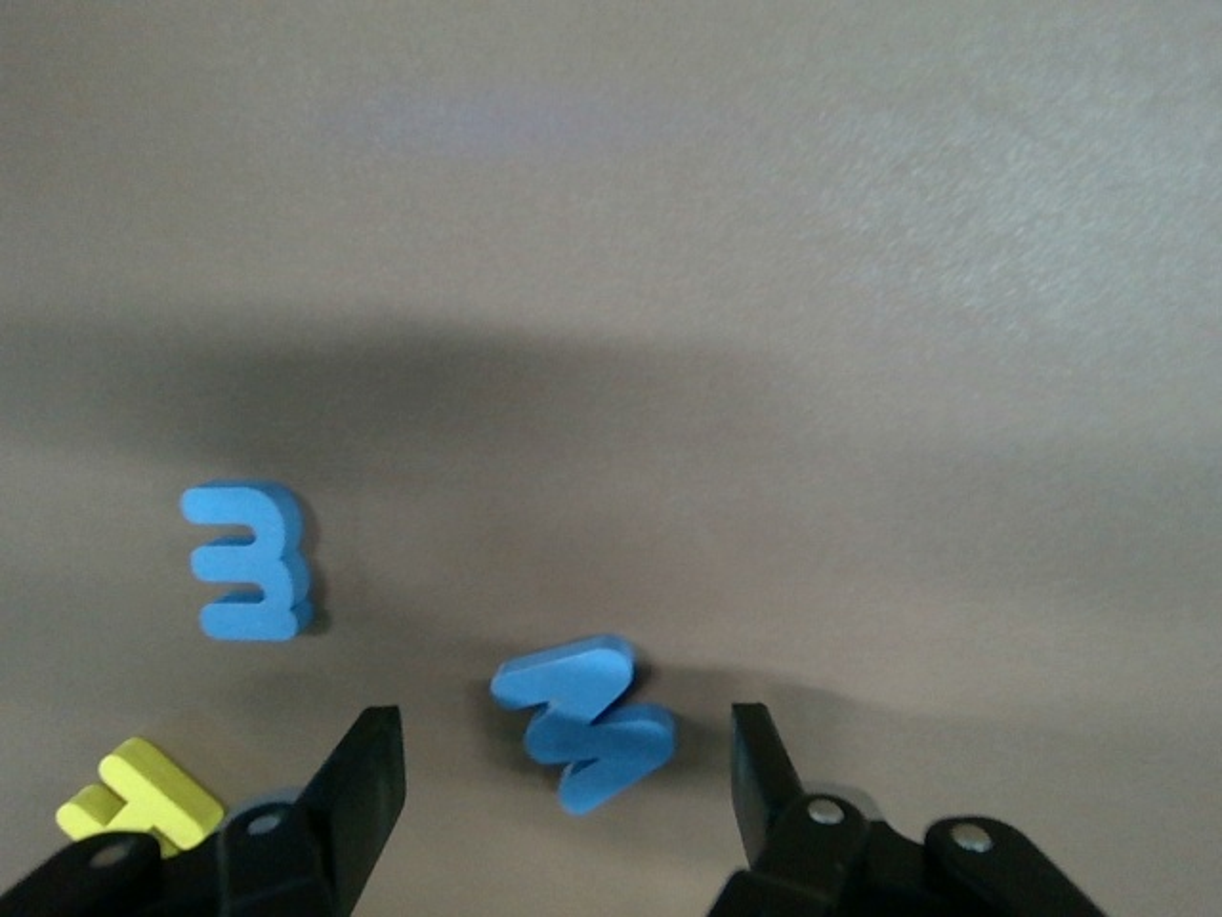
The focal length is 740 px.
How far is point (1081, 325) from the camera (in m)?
0.142
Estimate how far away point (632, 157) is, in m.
0.145
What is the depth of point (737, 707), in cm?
14.7
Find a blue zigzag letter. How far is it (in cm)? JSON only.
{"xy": [613, 746], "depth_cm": 16.3}
